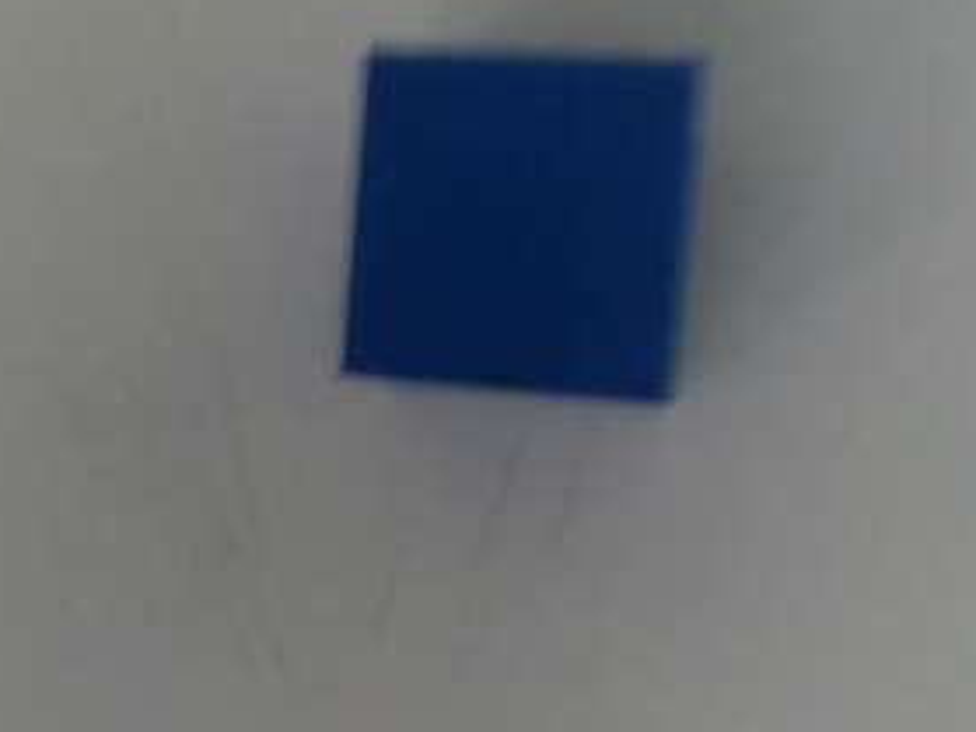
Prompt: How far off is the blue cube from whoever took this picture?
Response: 24.3cm

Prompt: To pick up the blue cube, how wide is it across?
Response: 5.1cm

